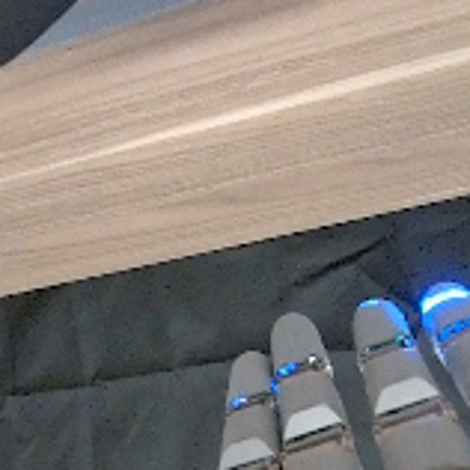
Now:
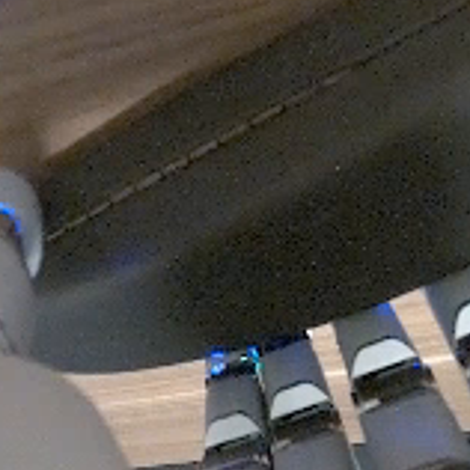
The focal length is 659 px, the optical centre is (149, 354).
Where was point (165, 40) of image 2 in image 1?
out of view
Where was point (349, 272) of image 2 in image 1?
out of view
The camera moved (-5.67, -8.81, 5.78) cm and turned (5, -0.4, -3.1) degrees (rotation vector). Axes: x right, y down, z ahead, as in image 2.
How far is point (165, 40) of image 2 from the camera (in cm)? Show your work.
In image 1: out of view, so can't triangulate
Estimated depth ≈ 11.8 cm
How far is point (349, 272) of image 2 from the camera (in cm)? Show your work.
In image 1: out of view, so can't triangulate
Estimated depth ≈ 12.8 cm
